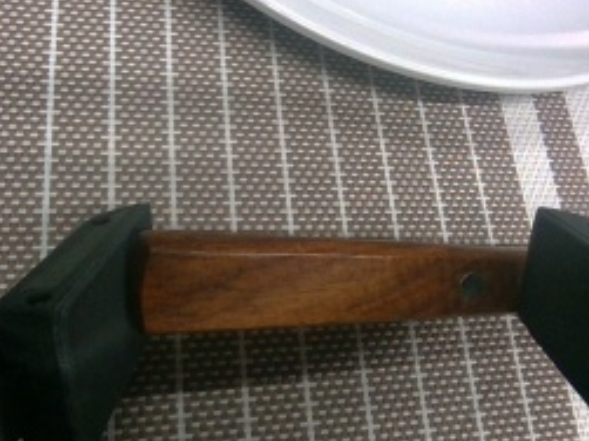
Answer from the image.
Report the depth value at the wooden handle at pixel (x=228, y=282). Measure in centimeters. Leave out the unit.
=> 7.7
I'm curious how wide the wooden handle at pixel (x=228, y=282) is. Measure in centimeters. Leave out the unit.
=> 1.3
